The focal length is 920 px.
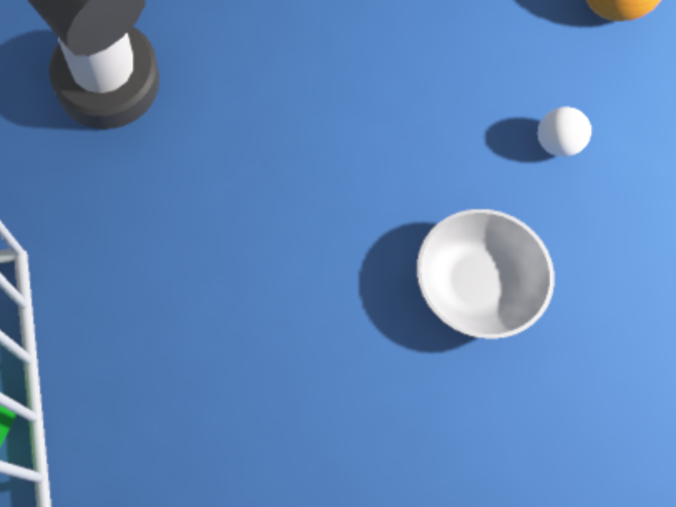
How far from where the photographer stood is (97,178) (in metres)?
0.758

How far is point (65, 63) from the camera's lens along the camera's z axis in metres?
0.749

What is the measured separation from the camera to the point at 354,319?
743 mm

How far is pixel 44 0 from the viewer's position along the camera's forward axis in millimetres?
612

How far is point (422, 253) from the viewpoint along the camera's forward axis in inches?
28.91

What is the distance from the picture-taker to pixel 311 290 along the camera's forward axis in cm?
74.7

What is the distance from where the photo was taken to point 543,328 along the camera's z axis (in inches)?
29.72

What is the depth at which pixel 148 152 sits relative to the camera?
0.769 m

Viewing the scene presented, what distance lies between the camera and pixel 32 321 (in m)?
0.709
